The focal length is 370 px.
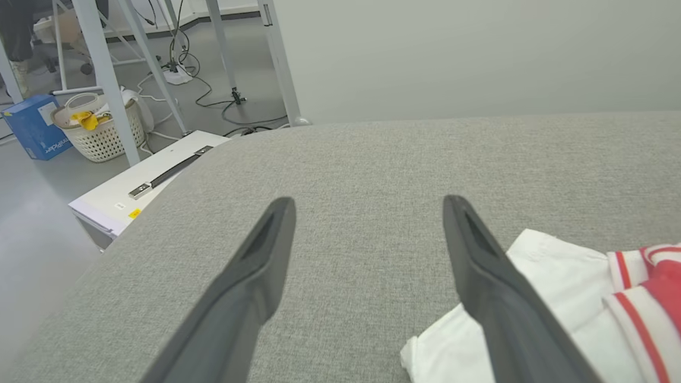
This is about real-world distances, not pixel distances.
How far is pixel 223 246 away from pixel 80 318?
105 mm

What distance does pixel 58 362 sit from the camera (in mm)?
226

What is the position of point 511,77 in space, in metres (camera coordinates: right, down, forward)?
(0.262, -0.174, 0.550)

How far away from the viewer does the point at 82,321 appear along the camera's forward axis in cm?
25.2

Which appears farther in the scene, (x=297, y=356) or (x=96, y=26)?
(x=96, y=26)

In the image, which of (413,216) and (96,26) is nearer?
(413,216)

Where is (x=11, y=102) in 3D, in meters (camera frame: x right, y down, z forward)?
(-1.646, -0.443, 1.832)

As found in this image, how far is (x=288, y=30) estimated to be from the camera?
600mm

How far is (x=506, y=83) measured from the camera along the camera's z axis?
557mm

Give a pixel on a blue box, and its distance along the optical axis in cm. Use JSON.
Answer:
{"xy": [36, 128], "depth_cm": 119.8}

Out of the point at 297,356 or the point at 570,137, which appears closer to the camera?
the point at 297,356

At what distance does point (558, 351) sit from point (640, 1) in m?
0.585

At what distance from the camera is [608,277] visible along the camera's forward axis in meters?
0.186

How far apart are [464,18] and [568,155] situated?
0.315 m

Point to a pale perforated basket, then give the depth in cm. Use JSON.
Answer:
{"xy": [105, 139], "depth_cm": 111.3}

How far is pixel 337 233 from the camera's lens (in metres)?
0.263

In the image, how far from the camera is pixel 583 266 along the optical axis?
0.635ft

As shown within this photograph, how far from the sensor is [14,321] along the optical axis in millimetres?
728

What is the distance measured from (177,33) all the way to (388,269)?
2.127m
